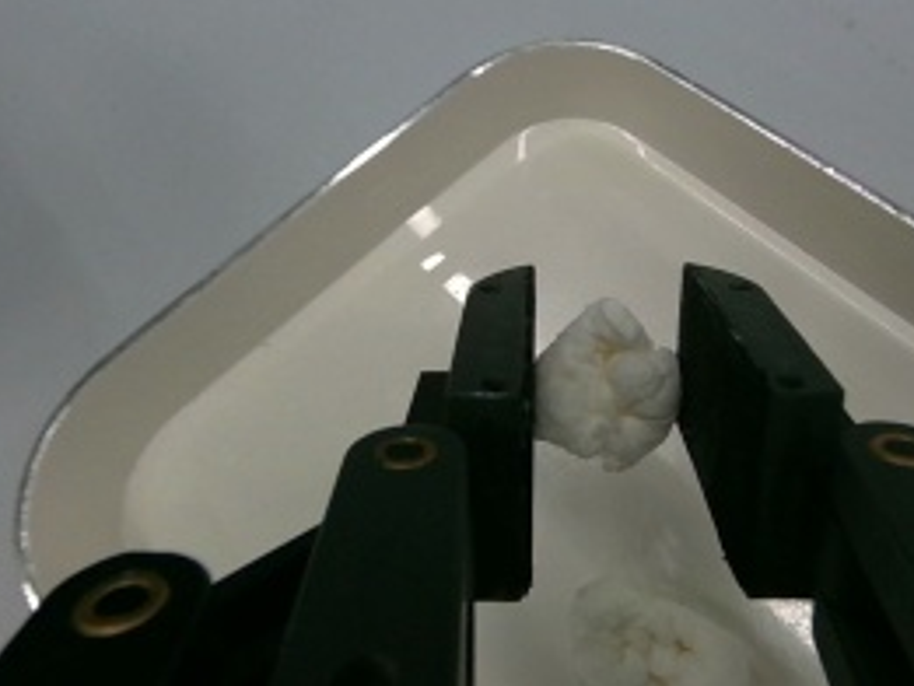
Prompt: If I add a logo on one half, which half keeps it off the cotton ball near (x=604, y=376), right or left?
Response: left

Prompt: If the cotton ball had to be moved to sit on the centre marker, should it go left or right?
Response: left

